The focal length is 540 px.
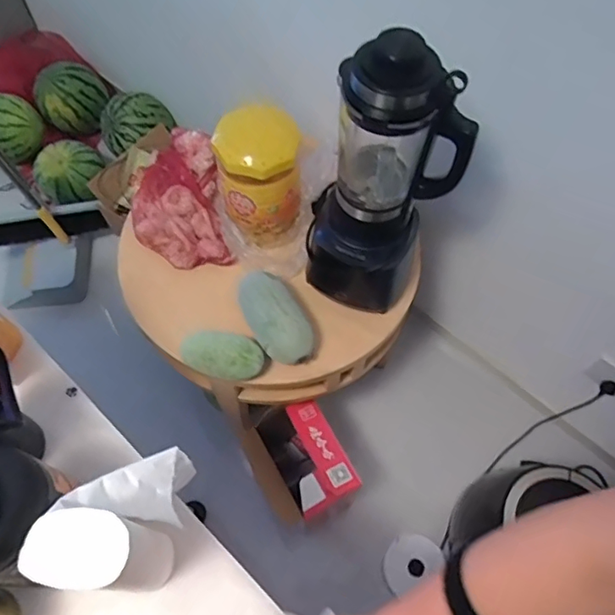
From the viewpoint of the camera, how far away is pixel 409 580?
1.214 m

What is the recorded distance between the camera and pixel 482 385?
1460 mm

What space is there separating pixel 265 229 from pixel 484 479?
718 millimetres

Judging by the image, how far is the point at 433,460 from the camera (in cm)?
142.0

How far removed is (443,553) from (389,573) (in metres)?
0.133

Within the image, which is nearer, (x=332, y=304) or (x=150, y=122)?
(x=332, y=304)

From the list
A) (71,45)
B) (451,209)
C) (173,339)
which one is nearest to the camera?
(173,339)

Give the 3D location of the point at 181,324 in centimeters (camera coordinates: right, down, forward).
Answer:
(-24.1, 3.3, 102.9)

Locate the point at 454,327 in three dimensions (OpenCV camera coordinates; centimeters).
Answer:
(39.8, 5.4, 145.8)

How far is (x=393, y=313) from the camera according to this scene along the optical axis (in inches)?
39.88

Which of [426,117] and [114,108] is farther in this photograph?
[114,108]

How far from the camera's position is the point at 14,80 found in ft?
5.303

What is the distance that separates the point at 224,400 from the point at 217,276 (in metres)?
0.241

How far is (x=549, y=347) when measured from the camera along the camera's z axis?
1.327 meters

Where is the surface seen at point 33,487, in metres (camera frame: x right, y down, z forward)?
(-0.235, 0.154, 0.461)

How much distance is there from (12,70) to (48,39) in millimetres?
272

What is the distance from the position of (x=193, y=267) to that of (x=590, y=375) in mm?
875

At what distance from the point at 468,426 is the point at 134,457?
3.433 feet

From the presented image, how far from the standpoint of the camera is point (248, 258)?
1.047 meters

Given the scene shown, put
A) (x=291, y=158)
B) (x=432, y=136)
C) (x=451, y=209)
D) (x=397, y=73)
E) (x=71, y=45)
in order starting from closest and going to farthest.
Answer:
(x=397, y=73), (x=432, y=136), (x=291, y=158), (x=451, y=209), (x=71, y=45)

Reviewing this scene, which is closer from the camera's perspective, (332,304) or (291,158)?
(291,158)

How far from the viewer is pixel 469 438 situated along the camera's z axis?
1430 millimetres

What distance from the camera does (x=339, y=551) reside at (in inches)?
48.64
